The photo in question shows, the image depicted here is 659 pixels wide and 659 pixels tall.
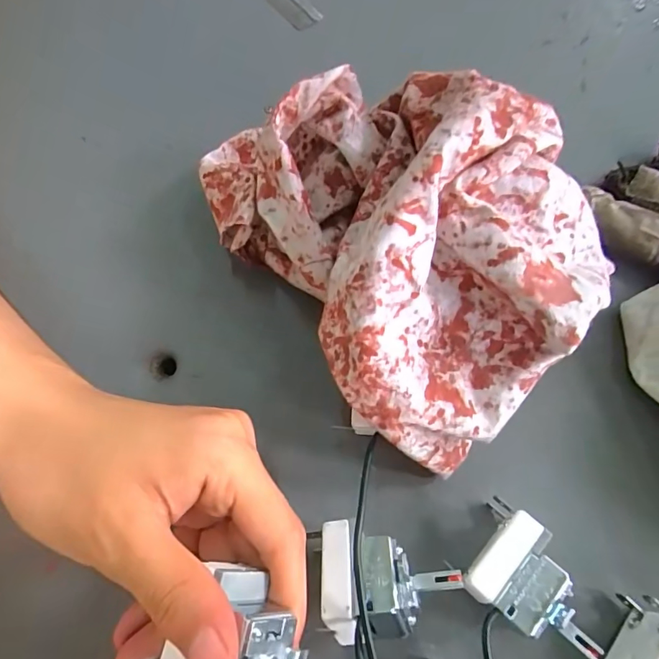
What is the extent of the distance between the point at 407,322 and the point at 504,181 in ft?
0.22

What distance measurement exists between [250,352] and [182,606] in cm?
12.3

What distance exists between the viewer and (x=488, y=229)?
0.17 meters

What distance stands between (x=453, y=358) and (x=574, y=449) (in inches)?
3.22

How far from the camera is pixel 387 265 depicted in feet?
0.53

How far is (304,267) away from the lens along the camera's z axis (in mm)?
207

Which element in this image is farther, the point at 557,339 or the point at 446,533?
the point at 446,533

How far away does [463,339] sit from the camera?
190 millimetres

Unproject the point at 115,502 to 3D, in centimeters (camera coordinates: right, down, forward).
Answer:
(-6.7, 5.4, 14.3)

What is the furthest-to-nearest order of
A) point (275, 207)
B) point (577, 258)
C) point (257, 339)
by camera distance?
point (257, 339), point (275, 207), point (577, 258)

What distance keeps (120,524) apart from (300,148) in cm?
18.0

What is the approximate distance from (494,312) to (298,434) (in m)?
0.10

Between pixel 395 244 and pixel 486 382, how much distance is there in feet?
0.23

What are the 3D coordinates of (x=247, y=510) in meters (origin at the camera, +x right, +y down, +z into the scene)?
(-0.028, 0.061, 0.153)

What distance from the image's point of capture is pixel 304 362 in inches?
8.93

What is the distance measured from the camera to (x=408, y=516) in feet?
0.67

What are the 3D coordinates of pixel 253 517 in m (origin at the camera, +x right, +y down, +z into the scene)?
(-0.025, 0.063, 0.153)

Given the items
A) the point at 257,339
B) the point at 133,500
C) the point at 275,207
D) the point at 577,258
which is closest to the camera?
the point at 133,500

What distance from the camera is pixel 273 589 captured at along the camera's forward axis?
151 mm

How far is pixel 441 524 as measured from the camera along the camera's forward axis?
8.05 inches

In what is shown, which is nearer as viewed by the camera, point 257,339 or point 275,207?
point 275,207

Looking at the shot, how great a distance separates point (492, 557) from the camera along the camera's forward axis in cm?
17.5

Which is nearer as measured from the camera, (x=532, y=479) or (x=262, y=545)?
(x=262, y=545)
